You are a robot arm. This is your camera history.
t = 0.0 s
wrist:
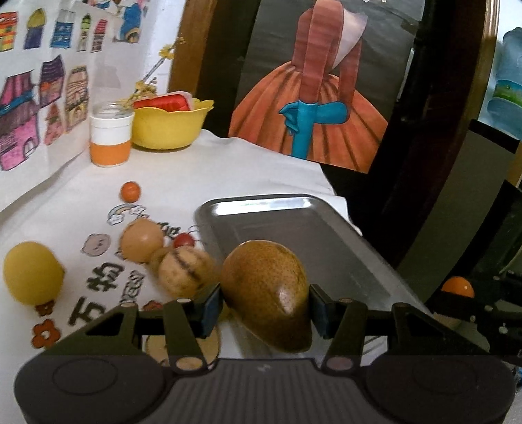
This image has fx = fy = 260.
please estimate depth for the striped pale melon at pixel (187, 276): 19.1 cm, roughly.
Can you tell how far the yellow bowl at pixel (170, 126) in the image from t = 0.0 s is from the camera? Estimated at 45.1 cm.
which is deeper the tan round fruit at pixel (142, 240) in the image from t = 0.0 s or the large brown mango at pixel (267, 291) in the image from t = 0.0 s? The tan round fruit is more distant.
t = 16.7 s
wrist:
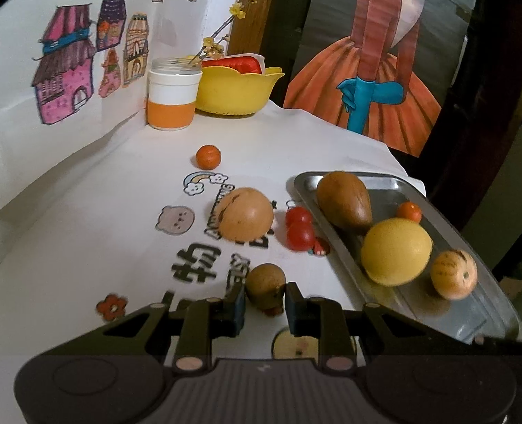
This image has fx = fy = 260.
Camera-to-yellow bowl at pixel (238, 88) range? 40.3 cm from the camera.
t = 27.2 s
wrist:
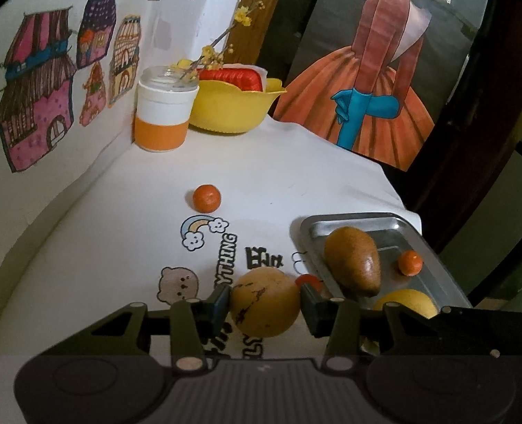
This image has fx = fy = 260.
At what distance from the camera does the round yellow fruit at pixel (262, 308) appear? Roughly 13.2 cm.
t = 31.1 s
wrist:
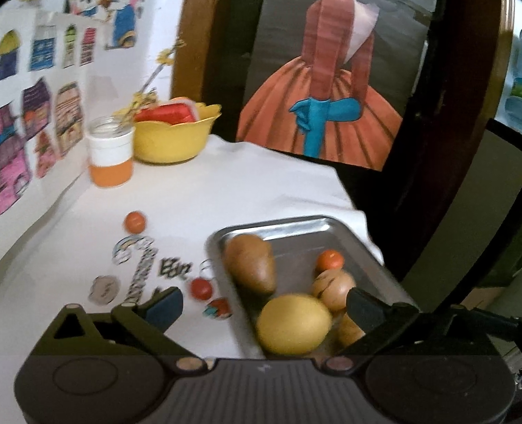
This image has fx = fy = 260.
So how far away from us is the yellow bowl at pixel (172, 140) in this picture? Maybe 42.4 cm.
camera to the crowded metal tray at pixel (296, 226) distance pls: The crowded metal tray at pixel (296, 226) sits about 36.5 cm away.
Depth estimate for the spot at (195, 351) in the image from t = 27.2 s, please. The depth is 6.4 cm.
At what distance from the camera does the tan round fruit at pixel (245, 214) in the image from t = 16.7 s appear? Looks like 19.7 cm.
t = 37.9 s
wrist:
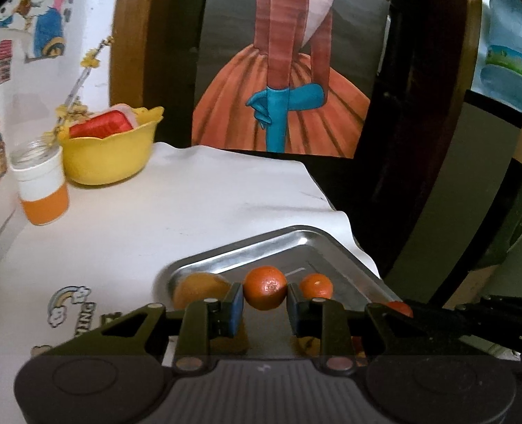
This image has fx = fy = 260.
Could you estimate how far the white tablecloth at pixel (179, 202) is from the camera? It's roughly 36.2 cm from the lens.
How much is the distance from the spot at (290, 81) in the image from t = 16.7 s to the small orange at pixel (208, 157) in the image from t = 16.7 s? Around 63.0 cm, point to point.
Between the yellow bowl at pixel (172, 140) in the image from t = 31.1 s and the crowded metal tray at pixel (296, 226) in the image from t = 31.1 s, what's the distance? Close to 26.3 cm.
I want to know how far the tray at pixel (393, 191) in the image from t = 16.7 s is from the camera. It's 34.3 cm away.
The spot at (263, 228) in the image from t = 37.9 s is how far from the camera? 33.2 cm from the camera.
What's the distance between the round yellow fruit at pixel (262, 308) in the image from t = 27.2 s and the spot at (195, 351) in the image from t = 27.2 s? Approximately 7.2 cm.
